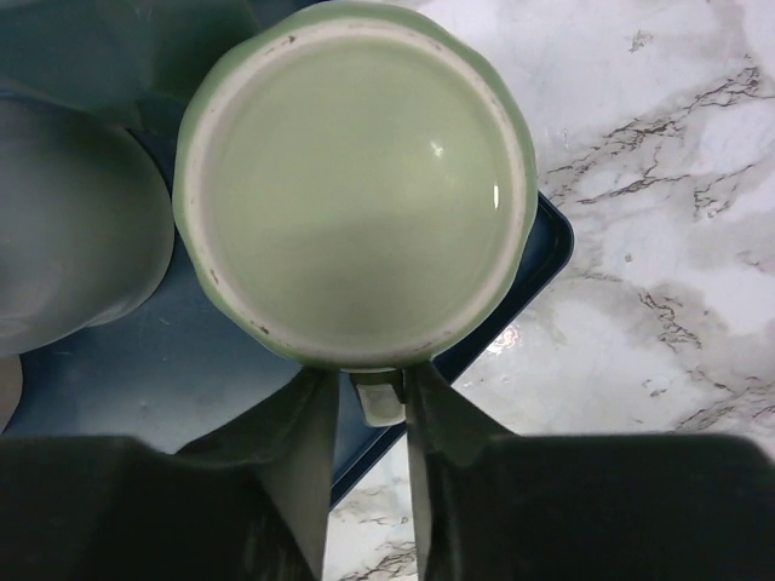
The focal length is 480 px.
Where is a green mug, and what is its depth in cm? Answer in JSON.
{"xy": [356, 194], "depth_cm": 10.5}
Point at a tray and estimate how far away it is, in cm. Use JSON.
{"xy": [165, 374], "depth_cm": 19.7}
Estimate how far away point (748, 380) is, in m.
0.23
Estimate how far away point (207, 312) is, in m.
0.19
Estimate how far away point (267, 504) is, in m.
0.06
